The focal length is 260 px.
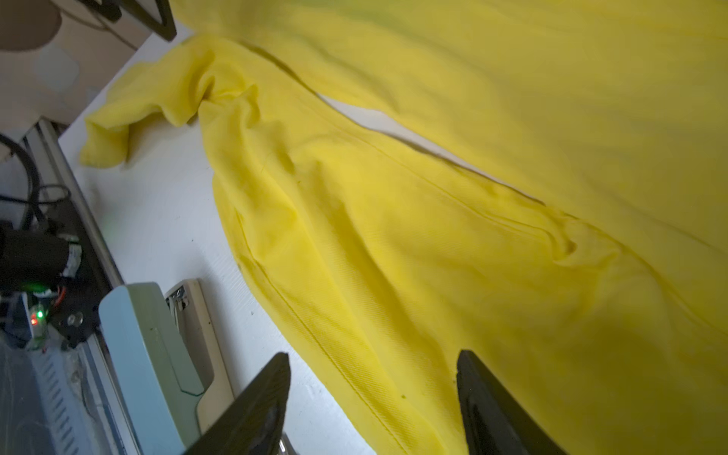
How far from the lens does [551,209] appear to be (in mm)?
186

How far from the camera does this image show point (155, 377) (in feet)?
0.613

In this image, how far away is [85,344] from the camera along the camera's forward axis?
27.9 centimetres

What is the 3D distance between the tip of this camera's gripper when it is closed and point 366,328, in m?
0.098

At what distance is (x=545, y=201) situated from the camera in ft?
0.617

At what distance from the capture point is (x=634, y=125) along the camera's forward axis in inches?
7.52

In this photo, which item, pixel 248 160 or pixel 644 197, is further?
pixel 248 160

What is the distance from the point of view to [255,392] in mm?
71

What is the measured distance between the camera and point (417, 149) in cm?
23.3

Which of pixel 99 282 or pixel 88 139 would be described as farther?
pixel 88 139

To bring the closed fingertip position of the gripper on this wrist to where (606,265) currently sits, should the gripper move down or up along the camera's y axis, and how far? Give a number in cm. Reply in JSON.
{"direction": "up", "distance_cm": 2.3}

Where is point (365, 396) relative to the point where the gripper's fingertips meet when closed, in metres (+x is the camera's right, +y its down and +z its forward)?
(-0.004, 0.071, 0.094)

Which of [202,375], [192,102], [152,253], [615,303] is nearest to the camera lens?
[615,303]

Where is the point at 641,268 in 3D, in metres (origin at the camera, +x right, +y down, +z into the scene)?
(0.167, 0.028, 0.158)

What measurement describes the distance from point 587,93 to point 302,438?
0.343 metres

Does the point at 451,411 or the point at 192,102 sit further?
the point at 192,102

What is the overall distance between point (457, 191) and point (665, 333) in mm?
145

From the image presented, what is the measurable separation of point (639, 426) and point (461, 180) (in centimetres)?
17.4

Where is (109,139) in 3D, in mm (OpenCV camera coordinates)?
(-347, -100, 336)

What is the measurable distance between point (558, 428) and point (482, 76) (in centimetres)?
25.2

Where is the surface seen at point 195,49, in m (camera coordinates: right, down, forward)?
(-0.218, -0.197, 0.313)

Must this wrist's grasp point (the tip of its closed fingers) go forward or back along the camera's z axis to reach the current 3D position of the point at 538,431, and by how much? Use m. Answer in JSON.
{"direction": "back", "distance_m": 0.033}

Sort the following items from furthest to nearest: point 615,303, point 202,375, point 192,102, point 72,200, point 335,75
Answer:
point 72,200 > point 192,102 > point 335,75 > point 202,375 > point 615,303

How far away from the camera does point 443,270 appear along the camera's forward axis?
0.195m

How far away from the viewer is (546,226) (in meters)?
0.183

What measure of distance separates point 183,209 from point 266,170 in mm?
122

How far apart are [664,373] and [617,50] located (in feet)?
0.739
